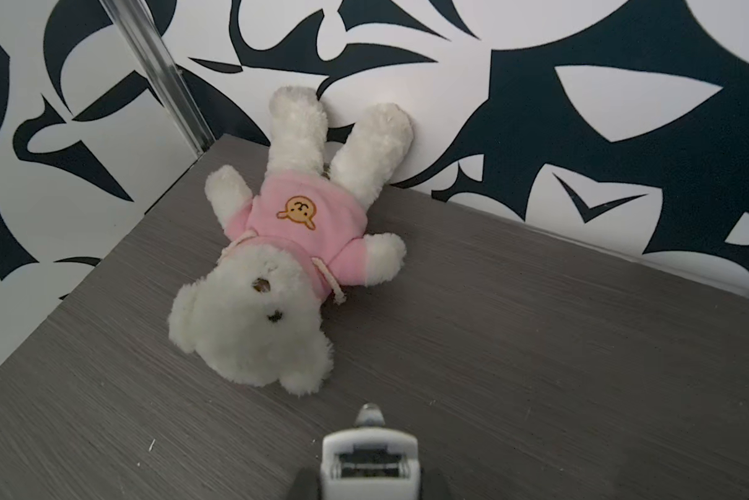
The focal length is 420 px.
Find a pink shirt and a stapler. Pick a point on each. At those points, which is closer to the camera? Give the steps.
Pink shirt: pixel (320, 220), depth ≈ 41.4 cm
Stapler: pixel (368, 492), depth ≈ 7.9 cm
Comparison: 7.9 < 41.4
Closer to the camera: stapler
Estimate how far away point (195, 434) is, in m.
0.402
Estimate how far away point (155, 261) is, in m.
0.539
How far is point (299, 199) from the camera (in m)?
0.422
